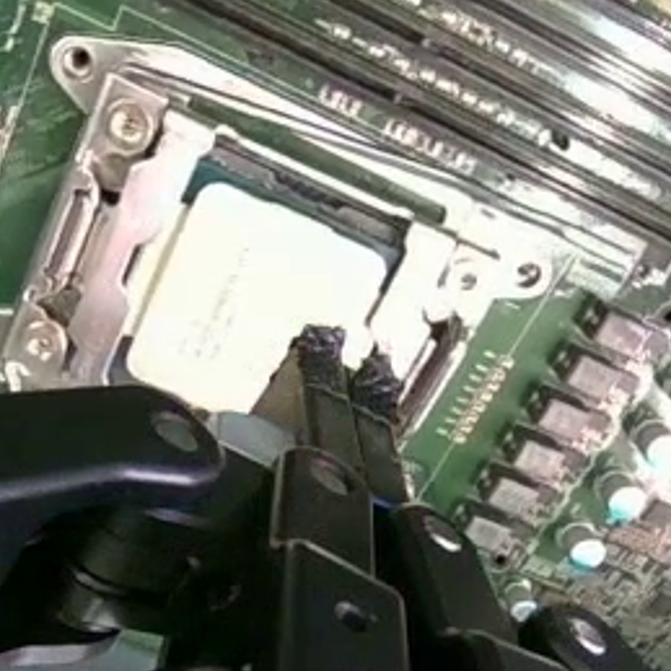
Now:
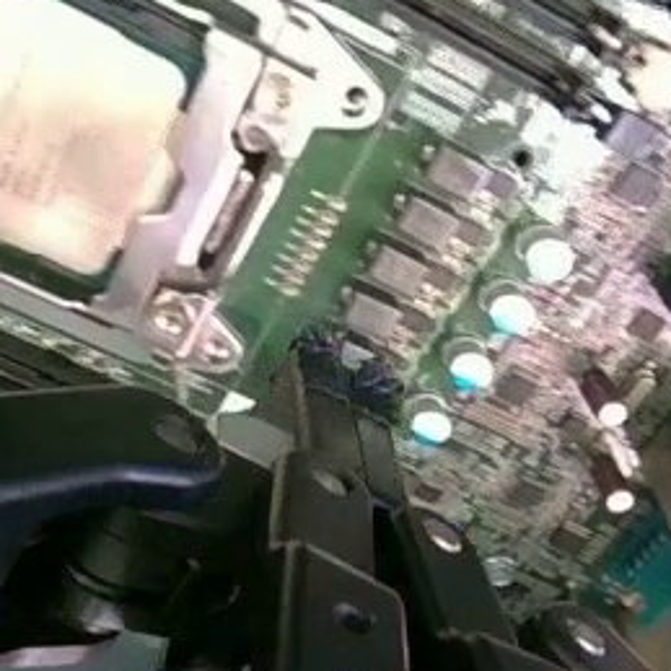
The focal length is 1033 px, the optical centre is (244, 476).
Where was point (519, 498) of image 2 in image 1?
[657, 609]
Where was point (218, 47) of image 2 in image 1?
[416, 237]
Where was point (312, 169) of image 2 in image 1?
[488, 334]
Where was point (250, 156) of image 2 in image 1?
[435, 326]
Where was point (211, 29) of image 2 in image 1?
[411, 223]
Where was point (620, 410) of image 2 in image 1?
out of view
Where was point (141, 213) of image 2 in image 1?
hidden
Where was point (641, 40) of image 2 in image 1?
out of view
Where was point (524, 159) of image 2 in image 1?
out of view
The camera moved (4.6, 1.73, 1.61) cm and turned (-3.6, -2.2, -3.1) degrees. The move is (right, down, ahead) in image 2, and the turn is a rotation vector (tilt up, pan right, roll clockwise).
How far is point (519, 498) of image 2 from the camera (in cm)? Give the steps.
Same point in image 1: (657, 609)
Lens distortion: small
With the camera's turn undone = (657, 609) rotated by (3.6, 2.2, 3.1) degrees = (695, 568)
Disparity in x = 695 - 519 = 176 px
Pixels from centre = 695 - 244 = 451 px
Depth = (focal length · move right - pixels from centre · move ahead) / disparity = (1033 · 4.6 - 451 · 1.61) / 176 = (4751.8 - 726.11) / 176 = 4025.69 / 176 = 22.9 cm
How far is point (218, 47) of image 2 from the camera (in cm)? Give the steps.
Same point in image 1: (416, 237)
Lens distortion: small
With the camera's turn undone = (416, 237) rotated by (3.6, 2.2, 3.1) degrees = (475, 177)
Disparity in x = 475 - 218 = 257 px
Pixels from centre = 475 - 244 = 231 px
Depth = (focal length · move right - pixels from centre · move ahead) / disparity = (1033 · 4.6 - 231 · 1.61) / 257 = (4751.8 - 371.91) / 257 = 4379.89 / 257 = 17.0 cm
